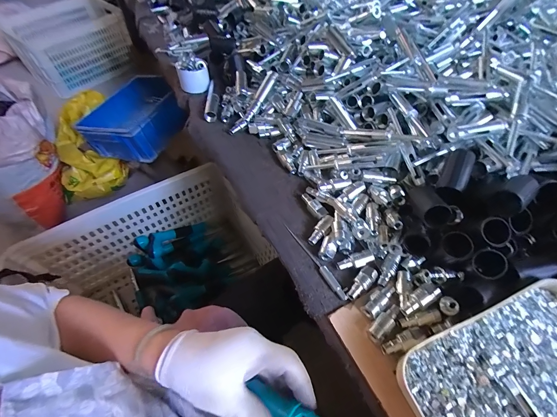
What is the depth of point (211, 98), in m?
0.57
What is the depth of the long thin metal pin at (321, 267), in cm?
39.0
